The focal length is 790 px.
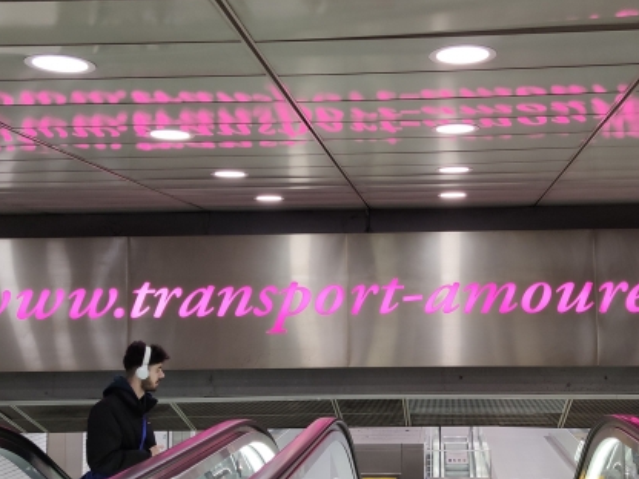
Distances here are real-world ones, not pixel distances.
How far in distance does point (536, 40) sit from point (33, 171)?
3319mm

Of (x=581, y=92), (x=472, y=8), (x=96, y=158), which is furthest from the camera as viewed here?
(x=96, y=158)

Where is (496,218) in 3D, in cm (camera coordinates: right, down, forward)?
(147, -17, 647)

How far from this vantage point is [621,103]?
120 inches

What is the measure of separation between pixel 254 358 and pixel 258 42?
4.22 metres

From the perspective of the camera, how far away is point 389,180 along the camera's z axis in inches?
199

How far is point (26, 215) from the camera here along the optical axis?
6.94m

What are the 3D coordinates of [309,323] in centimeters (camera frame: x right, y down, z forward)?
(-7, 66, 627)

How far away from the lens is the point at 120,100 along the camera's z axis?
3060 mm

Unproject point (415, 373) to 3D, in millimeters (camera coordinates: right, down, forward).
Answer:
(783, 1091, 6393)

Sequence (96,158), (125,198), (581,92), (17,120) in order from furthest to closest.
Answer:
(125,198) > (96,158) > (17,120) > (581,92)

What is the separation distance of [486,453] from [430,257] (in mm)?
8257

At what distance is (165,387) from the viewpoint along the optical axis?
6.67 m

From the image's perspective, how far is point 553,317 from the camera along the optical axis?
6032 mm

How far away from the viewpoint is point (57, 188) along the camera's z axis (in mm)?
5418

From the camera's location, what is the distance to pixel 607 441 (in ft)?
12.9

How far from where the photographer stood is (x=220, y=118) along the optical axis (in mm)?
3351

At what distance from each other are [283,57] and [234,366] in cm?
414

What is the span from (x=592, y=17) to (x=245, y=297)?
4555 millimetres

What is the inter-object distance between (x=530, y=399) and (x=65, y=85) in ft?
15.5

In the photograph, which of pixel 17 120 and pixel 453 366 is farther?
pixel 453 366

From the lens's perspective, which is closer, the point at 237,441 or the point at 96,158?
the point at 237,441

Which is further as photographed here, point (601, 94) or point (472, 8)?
point (601, 94)
